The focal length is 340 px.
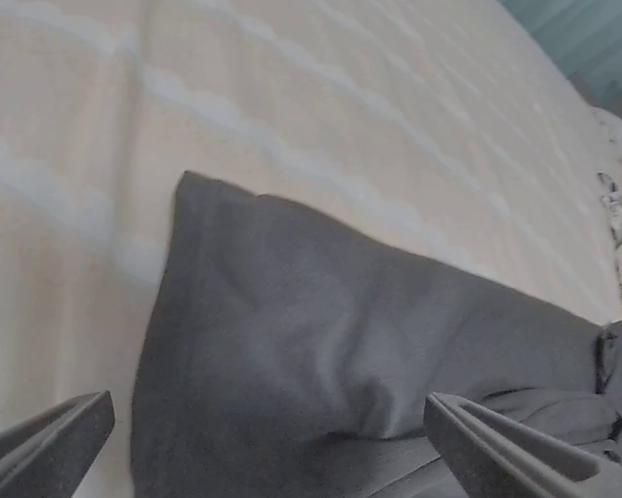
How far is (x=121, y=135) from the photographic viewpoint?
11.5cm

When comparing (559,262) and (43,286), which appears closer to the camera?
(43,286)

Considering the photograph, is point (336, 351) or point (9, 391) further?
point (336, 351)

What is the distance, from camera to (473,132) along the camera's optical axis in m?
0.288

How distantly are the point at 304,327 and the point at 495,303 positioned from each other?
0.470 ft

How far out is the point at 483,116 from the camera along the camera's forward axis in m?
0.322

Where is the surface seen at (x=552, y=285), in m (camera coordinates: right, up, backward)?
(0.224, -0.034, -0.283)

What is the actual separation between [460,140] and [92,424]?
11.76 inches

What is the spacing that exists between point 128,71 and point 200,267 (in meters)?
0.094

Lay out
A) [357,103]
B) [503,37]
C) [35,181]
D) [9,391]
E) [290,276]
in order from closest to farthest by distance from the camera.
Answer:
[9,391], [35,181], [290,276], [357,103], [503,37]

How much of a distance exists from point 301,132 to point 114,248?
108 mm

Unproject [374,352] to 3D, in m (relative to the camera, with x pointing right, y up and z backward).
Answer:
(0.028, -0.044, -0.143)

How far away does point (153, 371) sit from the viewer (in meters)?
0.097

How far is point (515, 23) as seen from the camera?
34.89 inches

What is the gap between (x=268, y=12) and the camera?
192 mm

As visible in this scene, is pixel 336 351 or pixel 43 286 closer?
pixel 43 286

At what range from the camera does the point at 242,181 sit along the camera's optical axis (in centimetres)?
13.9

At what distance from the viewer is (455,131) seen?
0.267 metres

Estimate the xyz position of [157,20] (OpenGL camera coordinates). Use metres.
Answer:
(-0.076, 0.118, -0.143)

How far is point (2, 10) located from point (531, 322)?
36.9 centimetres

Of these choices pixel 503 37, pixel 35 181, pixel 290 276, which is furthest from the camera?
pixel 503 37

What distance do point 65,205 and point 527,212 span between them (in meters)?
0.355

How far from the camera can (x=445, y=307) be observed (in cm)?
17.9
